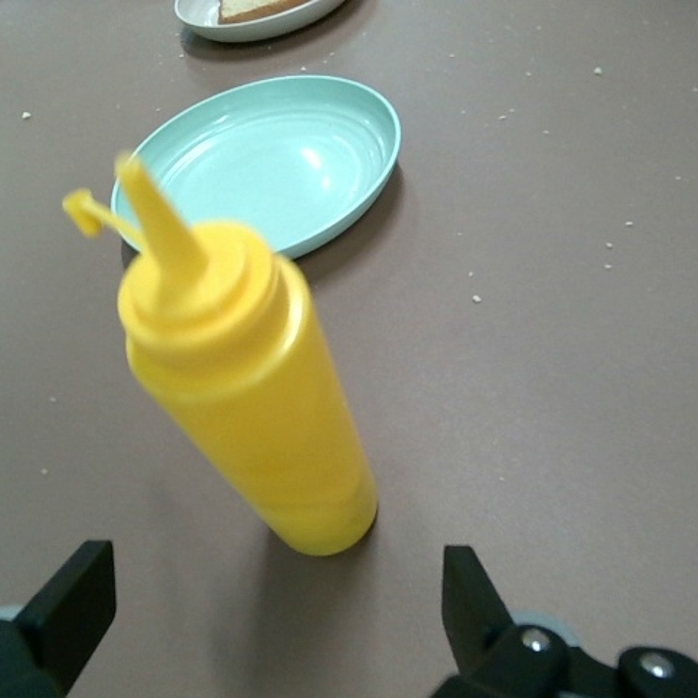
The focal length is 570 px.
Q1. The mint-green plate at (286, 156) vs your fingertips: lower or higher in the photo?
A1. higher

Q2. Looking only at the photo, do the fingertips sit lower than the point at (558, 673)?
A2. no

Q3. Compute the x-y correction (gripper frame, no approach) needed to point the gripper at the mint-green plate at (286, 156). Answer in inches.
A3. left by 0.5 in; up by 6.7 in

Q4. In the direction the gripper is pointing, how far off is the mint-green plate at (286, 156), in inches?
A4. 10.2 in

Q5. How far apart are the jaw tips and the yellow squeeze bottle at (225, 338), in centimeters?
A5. 7.9 cm

